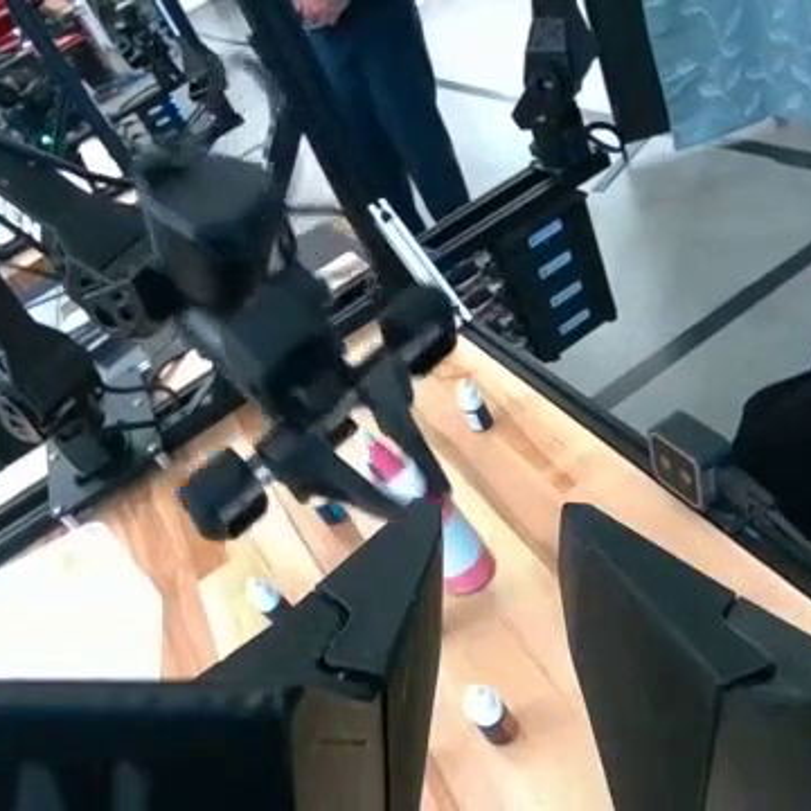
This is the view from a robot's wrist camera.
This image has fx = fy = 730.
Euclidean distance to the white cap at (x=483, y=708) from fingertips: 32 cm.
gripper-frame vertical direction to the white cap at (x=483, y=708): Down.
